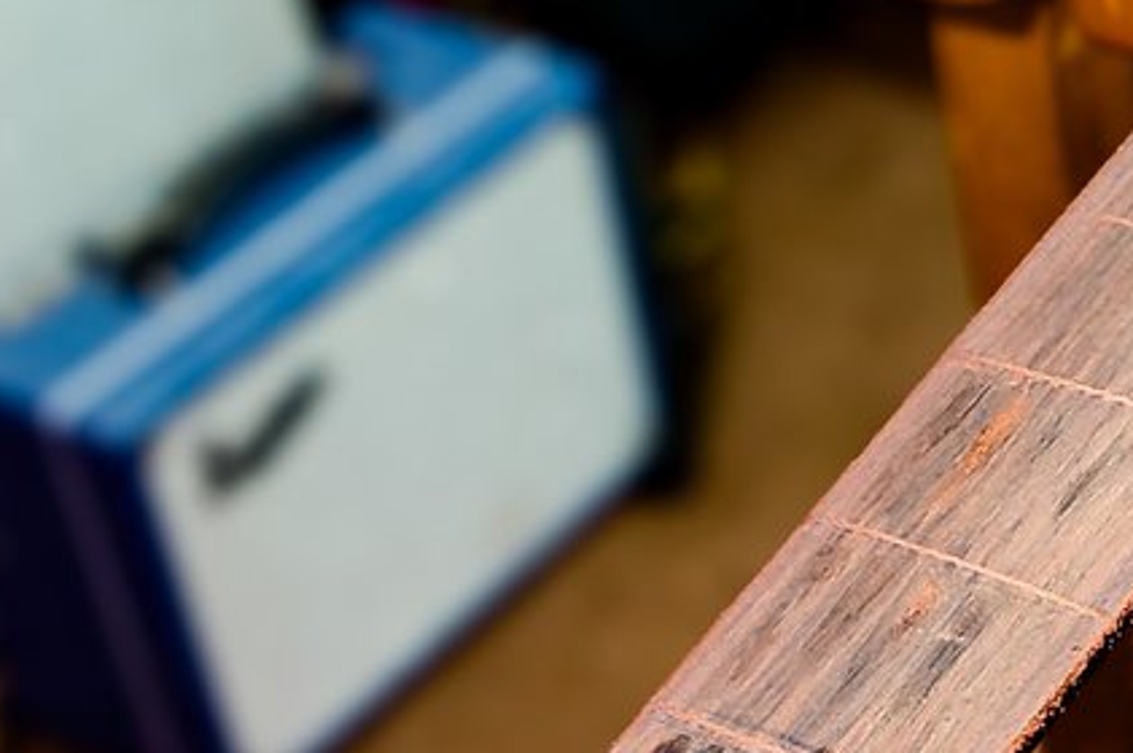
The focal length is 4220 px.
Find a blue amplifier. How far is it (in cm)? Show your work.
Position in the image: (305, 418)
Opposite edges: (14, 697), (609, 122)
Size in the image = √((609 − 14)² + (697 − 122)²) = 827 px
Actual size ≈ 47.1 cm
Depth = focal length × actual size ÷ size in the image = 4220 × 47.1 ÷ 827 = 240.3 cm
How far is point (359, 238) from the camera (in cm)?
236.2
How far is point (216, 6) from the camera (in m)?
2.532
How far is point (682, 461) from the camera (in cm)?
266.7
